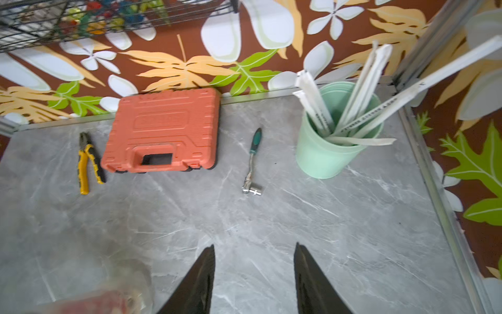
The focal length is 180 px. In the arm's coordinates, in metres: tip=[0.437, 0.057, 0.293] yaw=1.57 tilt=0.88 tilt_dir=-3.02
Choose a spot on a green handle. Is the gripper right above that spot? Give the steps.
Green handle: pixel (257, 138)
Going straight down, the gripper lands at: (271, 243)
Gap right in the image ~ -0.023 m
Gap up in the image ~ 0.209 m
Image right, in the arm's axes = (cos(yaw), sin(yaw)) = (cos(1.57), sin(1.57)) = (0.001, 1.000)
Image up, in the arm's axes = (-sin(yaw), cos(yaw)) = (-1.000, 0.001)
Move = gap right * image right + gap up * image up = -0.023 * (0.001, 1.000) + 0.209 * (-1.000, 0.001) = (-0.209, -0.023) m
Target = tip + move = (0.437, 0.057) + (-0.209, -0.023) = (0.228, 0.034) m
Length of the move = sqrt((-0.209)**2 + (-0.023)**2) = 0.210 m
Lined up (within 0.02 m)? 0.210 >= 0.02, so no
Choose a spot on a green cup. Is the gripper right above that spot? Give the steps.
Green cup: pixel (323, 158)
Going straight down, the gripper lands at: (271, 243)
Gap right in the image ~ 0.093 m
Gap up in the image ~ 0.121 m
Image right, in the arm's axes = (cos(yaw), sin(yaw)) = (cos(1.57), sin(1.57)) = (0.001, 1.000)
Image up, in the arm's axes = (-sin(yaw), cos(yaw)) = (-1.000, 0.001)
Move = gap right * image right + gap up * image up = 0.093 * (0.001, 1.000) + 0.121 * (-1.000, 0.001) = (-0.121, 0.093) m
Target = tip + move = (0.437, 0.057) + (-0.121, 0.093) = (0.316, 0.150) m
Length of the move = sqrt((-0.121)**2 + 0.093**2) = 0.153 m
Lined up (within 0.02 m)? 0.153 >= 0.02, so no
